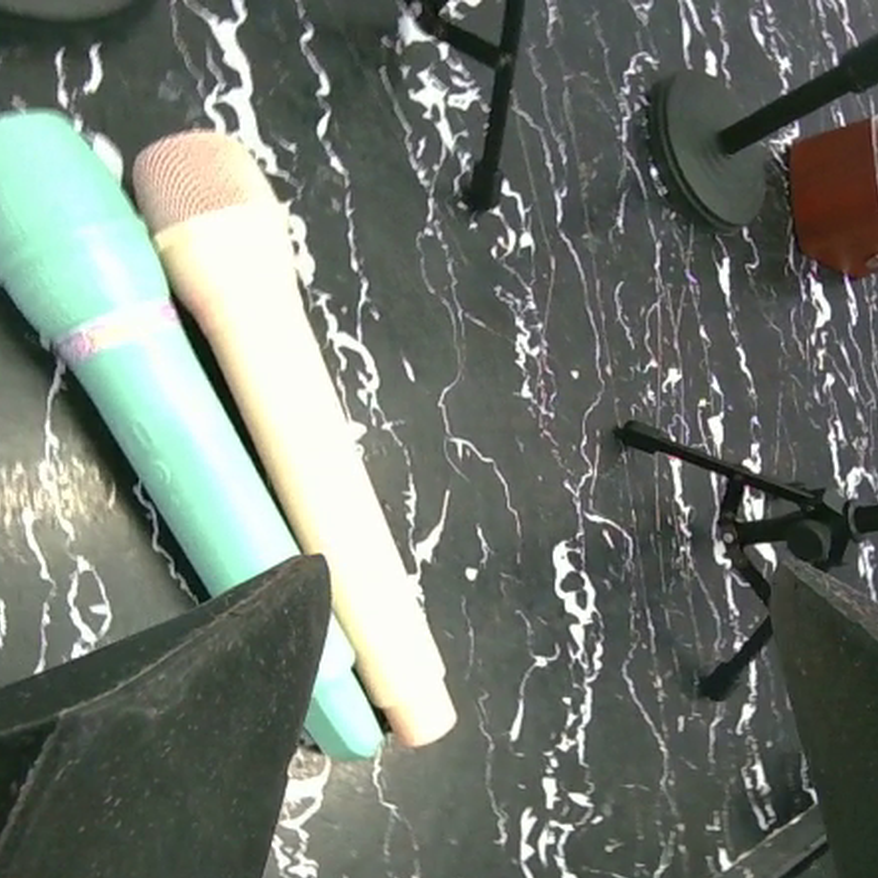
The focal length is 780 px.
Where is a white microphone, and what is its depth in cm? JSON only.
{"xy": [213, 213], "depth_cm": 25.1}
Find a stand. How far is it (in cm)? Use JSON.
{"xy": [825, 524], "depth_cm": 39.6}
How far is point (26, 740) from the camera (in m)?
0.07
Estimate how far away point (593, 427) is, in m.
0.42
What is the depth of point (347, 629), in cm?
28.6
